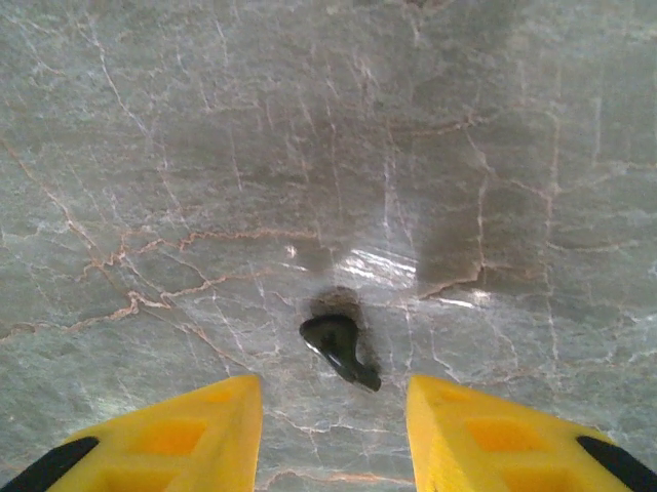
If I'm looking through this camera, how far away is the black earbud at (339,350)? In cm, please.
~11.3 cm.
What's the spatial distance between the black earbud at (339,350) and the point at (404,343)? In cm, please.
~1.9 cm.
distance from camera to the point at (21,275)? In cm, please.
~13.7 cm.
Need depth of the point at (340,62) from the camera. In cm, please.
~8.2 cm.
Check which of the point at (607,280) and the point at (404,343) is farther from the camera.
The point at (404,343).
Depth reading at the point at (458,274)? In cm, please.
~10.1 cm.
